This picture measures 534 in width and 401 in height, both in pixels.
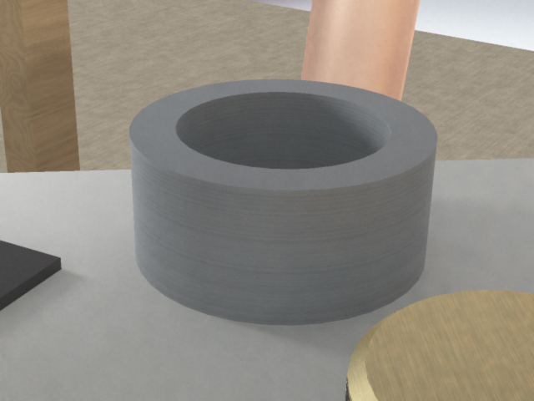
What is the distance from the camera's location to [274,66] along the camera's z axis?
4.581 metres

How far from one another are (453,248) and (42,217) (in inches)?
6.31

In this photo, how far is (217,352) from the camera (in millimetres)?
289

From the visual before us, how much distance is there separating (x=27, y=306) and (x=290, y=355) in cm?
9.1

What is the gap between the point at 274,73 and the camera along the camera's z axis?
447.2 centimetres

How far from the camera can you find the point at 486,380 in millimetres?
219

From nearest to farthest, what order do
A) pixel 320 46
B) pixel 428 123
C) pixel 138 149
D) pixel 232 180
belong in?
pixel 232 180 < pixel 138 149 < pixel 428 123 < pixel 320 46

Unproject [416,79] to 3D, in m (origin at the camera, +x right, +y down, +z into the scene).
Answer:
(0.708, -0.570, 4.427)

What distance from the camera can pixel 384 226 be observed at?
300mm

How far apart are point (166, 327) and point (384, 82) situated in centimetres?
39.8

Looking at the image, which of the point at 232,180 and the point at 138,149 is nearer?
the point at 232,180

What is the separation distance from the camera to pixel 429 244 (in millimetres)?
355

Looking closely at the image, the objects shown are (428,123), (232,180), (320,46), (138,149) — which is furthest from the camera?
(320,46)

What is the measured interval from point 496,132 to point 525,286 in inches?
141.77

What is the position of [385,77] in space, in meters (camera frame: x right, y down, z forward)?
(0.084, -0.087, 0.660)

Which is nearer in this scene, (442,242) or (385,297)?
(385,297)

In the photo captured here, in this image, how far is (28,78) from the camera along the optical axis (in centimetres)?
152.5

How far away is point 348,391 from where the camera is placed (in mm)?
223

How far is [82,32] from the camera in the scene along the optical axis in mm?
5073

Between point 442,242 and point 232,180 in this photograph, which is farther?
point 442,242

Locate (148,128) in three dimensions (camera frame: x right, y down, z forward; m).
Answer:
(-0.041, -0.025, 0.328)

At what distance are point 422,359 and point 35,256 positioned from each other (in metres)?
0.161

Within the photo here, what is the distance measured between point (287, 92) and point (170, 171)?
87 millimetres
